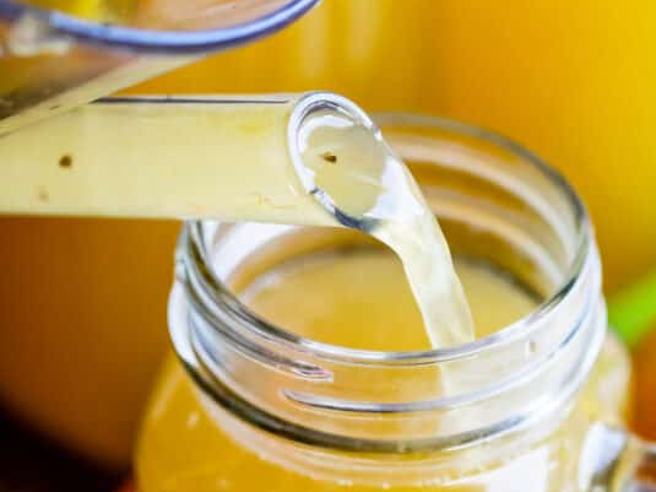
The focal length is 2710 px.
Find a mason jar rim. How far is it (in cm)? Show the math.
Position in the image: (417, 356)
Opposite edges: (218, 304), (590, 227)
Size in pixels = √((590 − 218)² + (304 − 227)²) = 380 px
Actual size ≈ 6.4 cm
Depth = focal length × actual size / size in pixels = 2710 × 6.4 / 380 = 45.6 cm
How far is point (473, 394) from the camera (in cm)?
45.3
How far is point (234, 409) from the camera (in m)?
0.463
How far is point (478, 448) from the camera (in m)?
0.462
